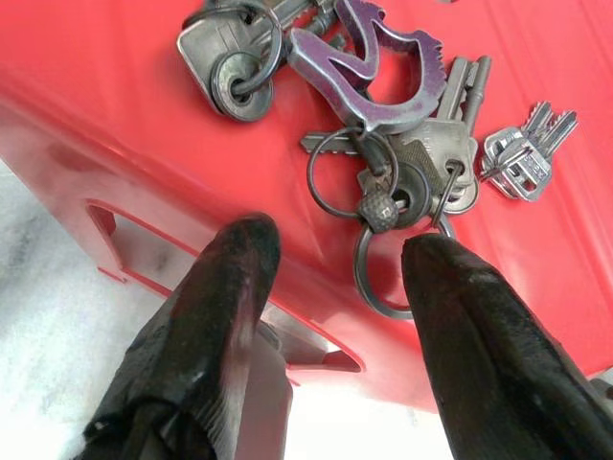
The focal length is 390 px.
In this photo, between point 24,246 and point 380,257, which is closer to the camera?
point 380,257

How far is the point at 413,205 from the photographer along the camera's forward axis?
11.1cm

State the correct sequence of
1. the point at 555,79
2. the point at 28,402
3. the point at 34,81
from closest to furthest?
the point at 34,81, the point at 555,79, the point at 28,402

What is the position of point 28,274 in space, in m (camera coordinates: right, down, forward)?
(-0.344, 0.061, 0.481)

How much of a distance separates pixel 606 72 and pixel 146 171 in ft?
0.577

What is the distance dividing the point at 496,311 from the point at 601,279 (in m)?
0.096

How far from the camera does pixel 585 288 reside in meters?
0.133

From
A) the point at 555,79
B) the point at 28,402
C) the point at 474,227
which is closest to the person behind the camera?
the point at 474,227

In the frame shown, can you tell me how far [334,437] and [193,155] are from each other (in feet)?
1.775

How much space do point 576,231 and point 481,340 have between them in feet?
0.317

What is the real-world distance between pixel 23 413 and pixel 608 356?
566 mm

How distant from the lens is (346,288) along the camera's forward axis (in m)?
0.115

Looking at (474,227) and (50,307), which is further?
(50,307)

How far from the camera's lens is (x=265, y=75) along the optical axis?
0.102 m

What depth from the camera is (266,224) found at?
96mm

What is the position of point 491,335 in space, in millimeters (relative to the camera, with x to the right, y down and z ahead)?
(30, 17, 61)

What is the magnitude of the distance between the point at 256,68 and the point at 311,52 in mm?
16

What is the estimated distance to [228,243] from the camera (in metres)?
0.083

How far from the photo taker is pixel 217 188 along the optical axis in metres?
0.106

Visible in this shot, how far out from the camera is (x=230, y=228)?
9.0cm

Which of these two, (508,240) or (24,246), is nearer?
(508,240)

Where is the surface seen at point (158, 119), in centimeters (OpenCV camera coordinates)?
(-3.9, -2.9, 10.4)

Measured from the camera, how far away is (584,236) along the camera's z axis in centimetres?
13.2
